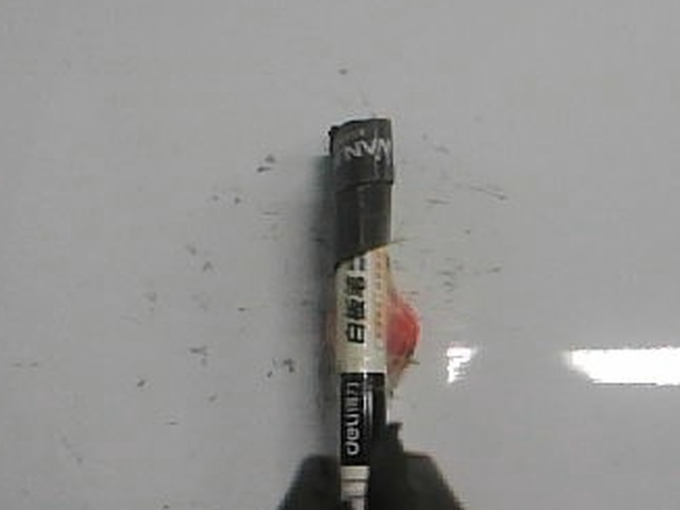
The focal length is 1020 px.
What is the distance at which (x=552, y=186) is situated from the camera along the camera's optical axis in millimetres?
344

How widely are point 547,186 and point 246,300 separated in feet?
0.356

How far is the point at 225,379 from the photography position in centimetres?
33.5

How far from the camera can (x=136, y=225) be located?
0.344 metres

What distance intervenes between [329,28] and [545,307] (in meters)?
0.121

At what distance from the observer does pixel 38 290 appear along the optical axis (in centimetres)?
34.2

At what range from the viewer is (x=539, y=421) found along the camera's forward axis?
0.331 metres

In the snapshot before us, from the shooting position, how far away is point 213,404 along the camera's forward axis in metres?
0.334

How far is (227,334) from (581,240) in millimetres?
122

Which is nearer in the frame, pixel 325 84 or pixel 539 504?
pixel 539 504

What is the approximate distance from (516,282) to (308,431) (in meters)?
0.085

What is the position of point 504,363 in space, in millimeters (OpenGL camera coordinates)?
(54, -36, -334)

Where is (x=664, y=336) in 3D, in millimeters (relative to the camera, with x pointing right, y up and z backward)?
(108, -27, -335)

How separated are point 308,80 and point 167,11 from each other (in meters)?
0.054

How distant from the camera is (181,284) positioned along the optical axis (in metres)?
0.340

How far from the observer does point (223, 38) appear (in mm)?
355

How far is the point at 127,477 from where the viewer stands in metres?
0.331

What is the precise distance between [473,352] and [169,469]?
0.349 ft

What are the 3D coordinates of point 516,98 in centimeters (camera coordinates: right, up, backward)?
(6.0, 5.3, -34.9)
